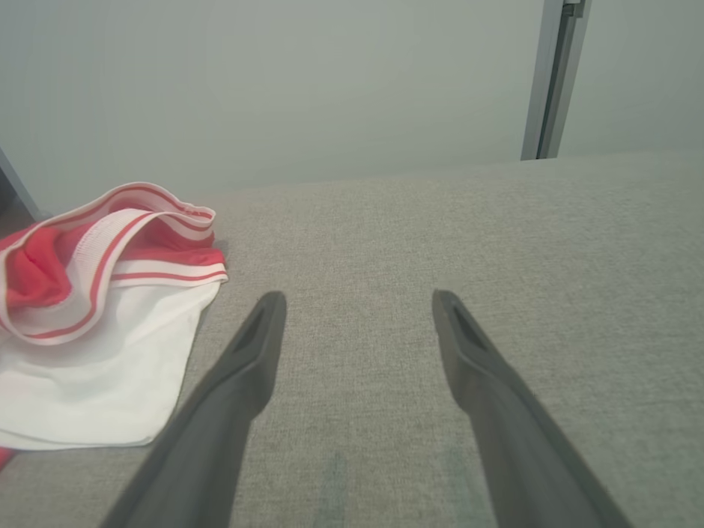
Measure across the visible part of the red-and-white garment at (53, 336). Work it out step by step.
Real span ≈ 11.2 cm
Edge pixels: (44, 221), (63, 448)
Span in pixels = √((63 − 44)² + (448 − 221)²) = 228 px
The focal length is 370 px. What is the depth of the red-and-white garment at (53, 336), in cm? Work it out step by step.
Depth = focal length × real span ÷ span in pixels = 370 × 11.2 ÷ 228 = 18.2 cm
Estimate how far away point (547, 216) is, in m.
0.27
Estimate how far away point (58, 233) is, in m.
0.19
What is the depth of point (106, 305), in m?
0.20
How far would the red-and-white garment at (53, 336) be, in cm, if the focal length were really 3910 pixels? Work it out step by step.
Depth = focal length × real span ÷ span in pixels = 3910 × 11.2 ÷ 228 = 192.1 cm
